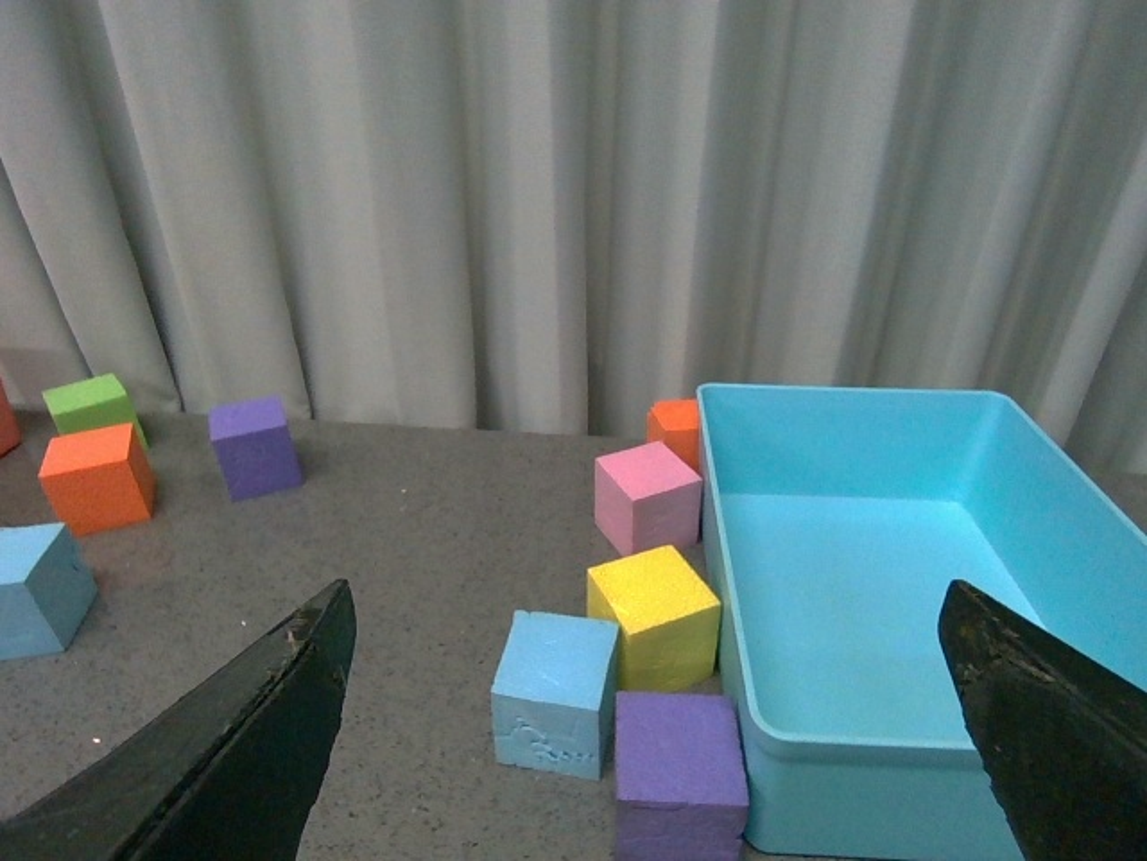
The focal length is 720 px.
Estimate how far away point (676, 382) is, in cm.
68.5
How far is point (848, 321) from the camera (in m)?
0.64
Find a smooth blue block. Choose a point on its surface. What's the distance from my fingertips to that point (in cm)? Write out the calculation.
Where the fingertips would meet: at (630, 599), depth ≈ 10.0 cm
Smooth blue block: at (556, 682), depth ≈ 37.0 cm
Ahead = object depth − fingertip depth = 37.0 − 10.0 = 27.0 cm
Right of the fingertips ≈ -1.7 cm
Down from the fingertips ≈ 10.4 cm
Total distance = √(ahead² + right² + down²) = √(27.0² + (-1.7)² + 10.4²) = 29.0 cm
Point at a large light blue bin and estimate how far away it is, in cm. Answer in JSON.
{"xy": [853, 501], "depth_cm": 59.9}
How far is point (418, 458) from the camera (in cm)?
66.3
